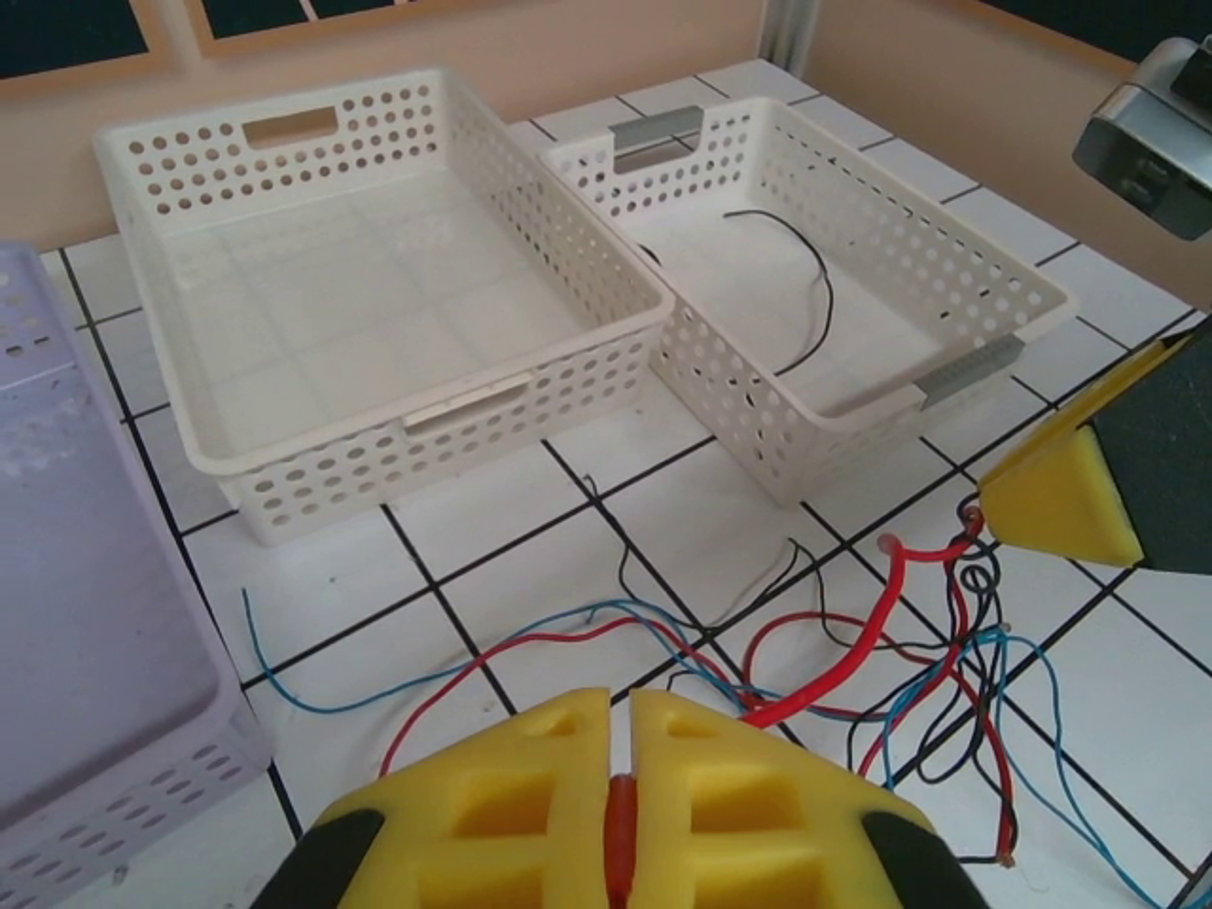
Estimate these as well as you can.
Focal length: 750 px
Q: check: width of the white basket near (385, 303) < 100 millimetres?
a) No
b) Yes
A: a) No
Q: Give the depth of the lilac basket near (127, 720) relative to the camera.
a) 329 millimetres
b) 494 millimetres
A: a) 329 millimetres
